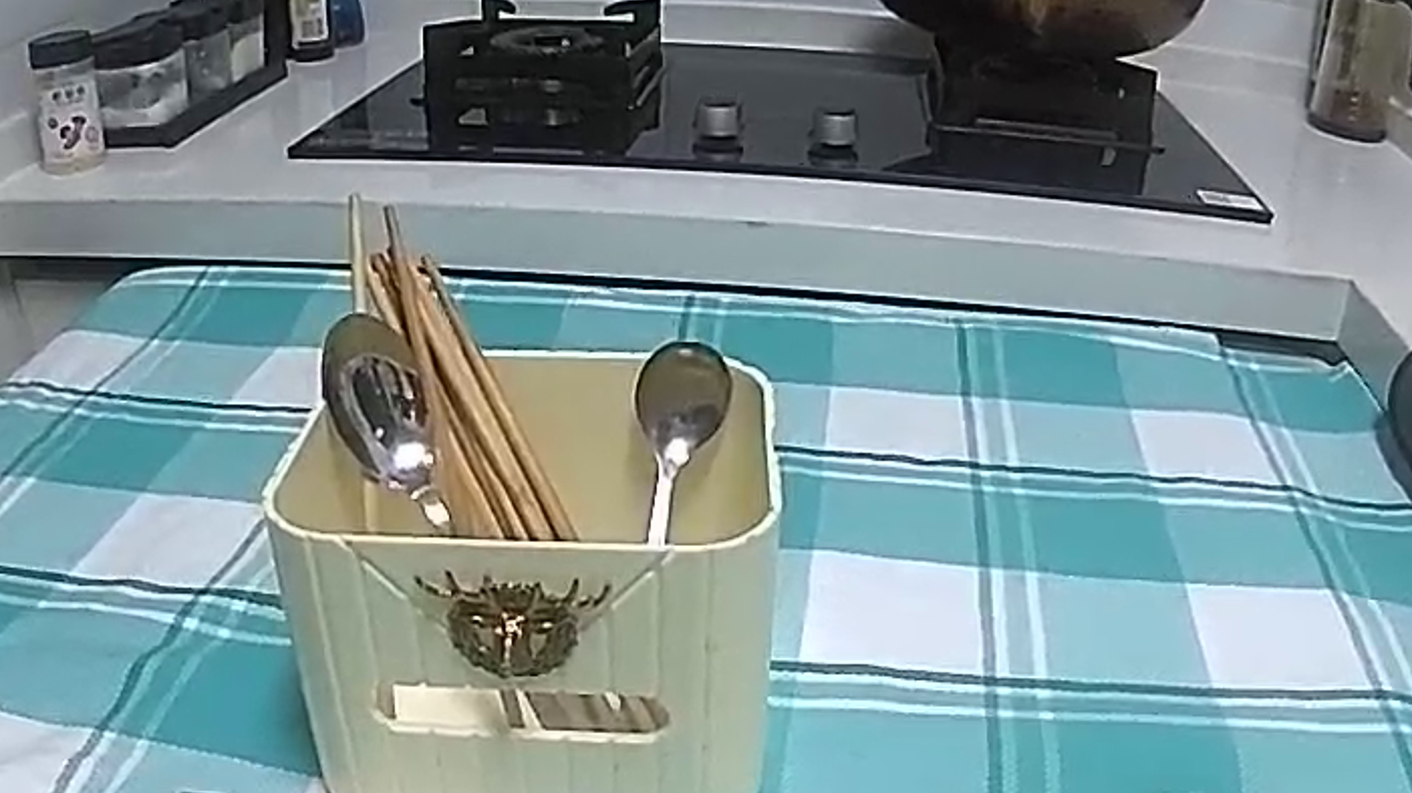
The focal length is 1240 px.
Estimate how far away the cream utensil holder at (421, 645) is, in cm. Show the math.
Actual size: about 15.2 cm
Edges: (279, 578), (772, 602)
Size in pixels = sqrt((772 - 279)^2 + (602 - 578)^2) = 494 px
Distance = focal length * actual size / size in pixels = 1240 * 15.2 / 494 = 38.2 cm
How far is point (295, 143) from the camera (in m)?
0.91
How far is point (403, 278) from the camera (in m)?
0.45
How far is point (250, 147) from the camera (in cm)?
93.4
